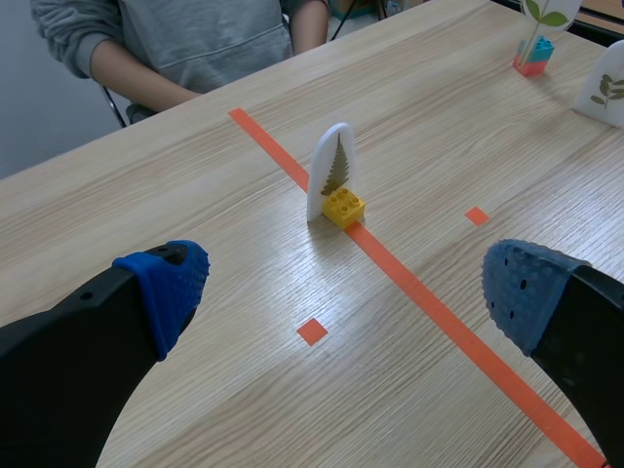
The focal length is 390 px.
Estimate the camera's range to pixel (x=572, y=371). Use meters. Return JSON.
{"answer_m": 0.082}

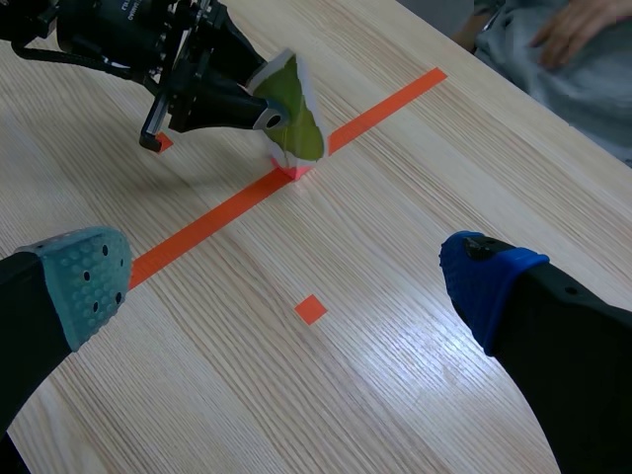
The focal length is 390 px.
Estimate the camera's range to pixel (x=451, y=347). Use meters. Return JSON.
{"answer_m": 0.318}

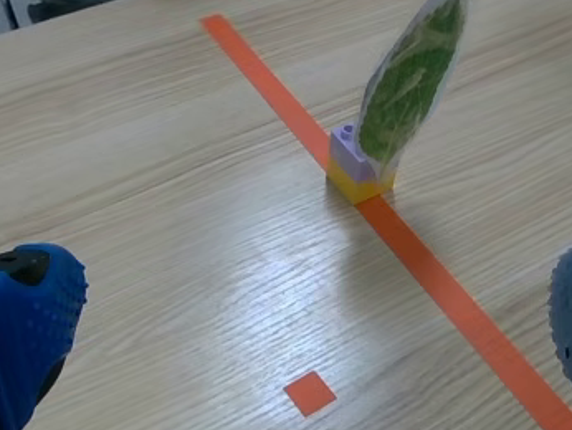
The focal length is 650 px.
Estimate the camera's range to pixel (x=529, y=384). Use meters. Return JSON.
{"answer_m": 0.341}

